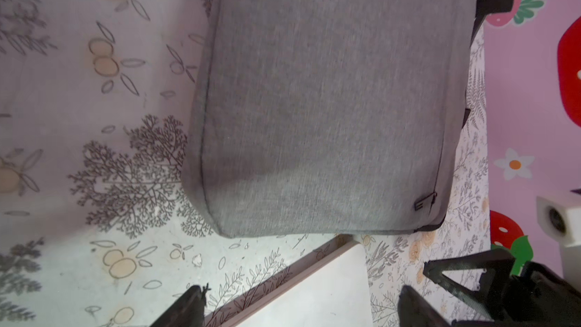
Looking at this wrist-camera photo, should the end effector go up or down to be pointed right at the grey fabric located at <328, 110>?
Up.
What side-to-side motion aligns the claw with the grey fabric located at <328, 110>?
14 millimetres right.
What's the distance from my viewpoint to the grey fabric located at <328, 110>?
Around 147 millimetres.
